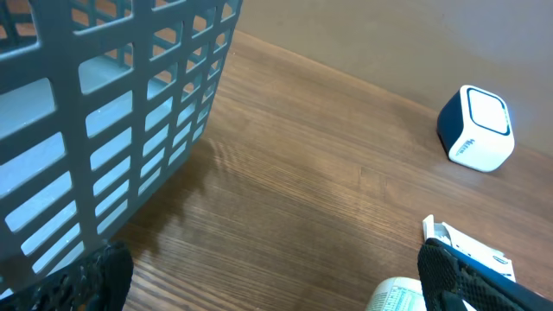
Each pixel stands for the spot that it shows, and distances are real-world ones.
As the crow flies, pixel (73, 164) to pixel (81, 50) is 2.0 inches.
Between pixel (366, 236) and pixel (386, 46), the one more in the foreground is pixel (366, 236).
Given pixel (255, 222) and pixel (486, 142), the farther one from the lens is pixel (486, 142).
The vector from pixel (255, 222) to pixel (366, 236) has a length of 4.8 inches.
